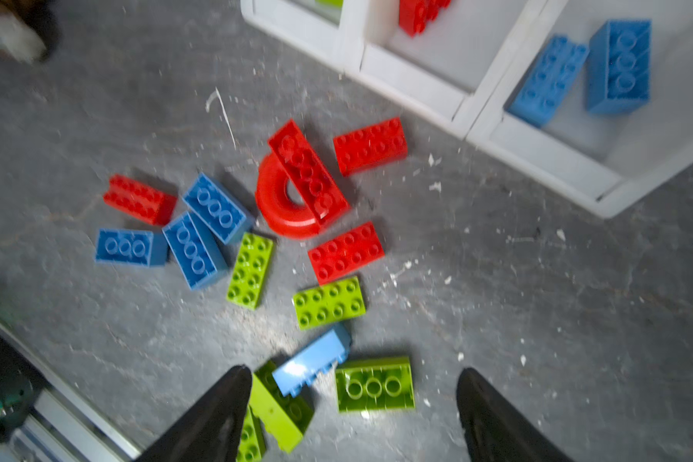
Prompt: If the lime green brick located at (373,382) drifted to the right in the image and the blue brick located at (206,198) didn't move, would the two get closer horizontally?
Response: no

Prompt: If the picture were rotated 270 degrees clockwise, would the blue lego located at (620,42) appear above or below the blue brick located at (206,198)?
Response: above

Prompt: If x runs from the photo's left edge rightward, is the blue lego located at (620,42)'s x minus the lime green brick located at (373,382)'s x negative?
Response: no

